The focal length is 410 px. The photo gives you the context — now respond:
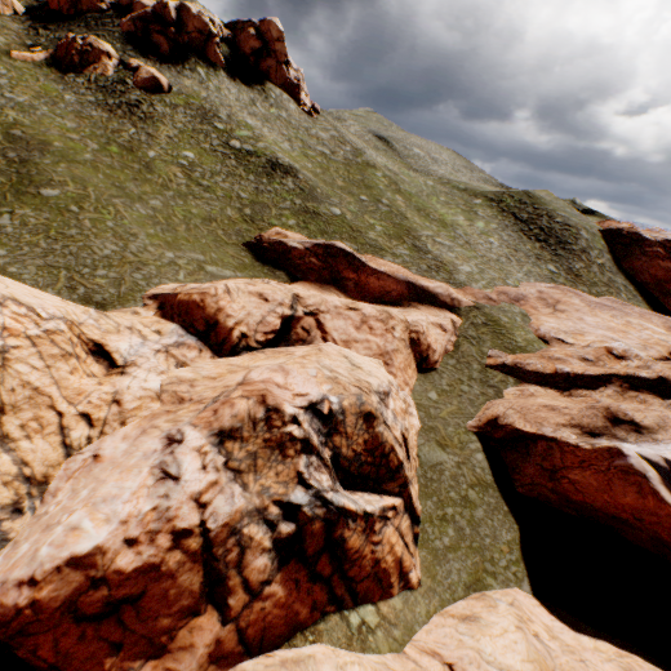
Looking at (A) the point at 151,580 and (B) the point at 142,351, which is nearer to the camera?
(A) the point at 151,580

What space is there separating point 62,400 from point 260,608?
1055 centimetres

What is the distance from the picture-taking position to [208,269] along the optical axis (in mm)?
29331

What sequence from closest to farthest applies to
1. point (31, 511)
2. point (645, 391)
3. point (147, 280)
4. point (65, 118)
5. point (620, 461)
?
point (31, 511), point (620, 461), point (147, 280), point (645, 391), point (65, 118)

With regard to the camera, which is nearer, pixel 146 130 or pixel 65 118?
pixel 65 118

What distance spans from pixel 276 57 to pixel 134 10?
17010 millimetres

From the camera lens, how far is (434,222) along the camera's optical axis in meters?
48.0

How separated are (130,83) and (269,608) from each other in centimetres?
4967

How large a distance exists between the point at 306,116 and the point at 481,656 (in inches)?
2411

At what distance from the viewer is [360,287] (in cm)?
3233

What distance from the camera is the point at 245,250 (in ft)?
109

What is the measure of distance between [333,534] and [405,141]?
83009 millimetres

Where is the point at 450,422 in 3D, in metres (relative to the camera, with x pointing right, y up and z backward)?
(7.18, -5.45, -25.31)

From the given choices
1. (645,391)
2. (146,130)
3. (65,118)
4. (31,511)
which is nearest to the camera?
(31,511)

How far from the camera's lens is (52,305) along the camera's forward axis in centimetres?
1719

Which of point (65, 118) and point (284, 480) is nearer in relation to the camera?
point (284, 480)

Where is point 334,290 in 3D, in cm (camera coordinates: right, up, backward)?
(-5, 329, -3145)

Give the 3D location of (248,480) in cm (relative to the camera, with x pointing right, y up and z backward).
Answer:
(-298, -497, -1378)

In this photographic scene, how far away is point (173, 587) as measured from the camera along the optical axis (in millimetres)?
11618

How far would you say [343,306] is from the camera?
2694 cm

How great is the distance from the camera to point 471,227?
51.0m

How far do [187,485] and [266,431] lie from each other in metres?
3.17

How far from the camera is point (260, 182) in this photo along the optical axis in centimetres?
4108
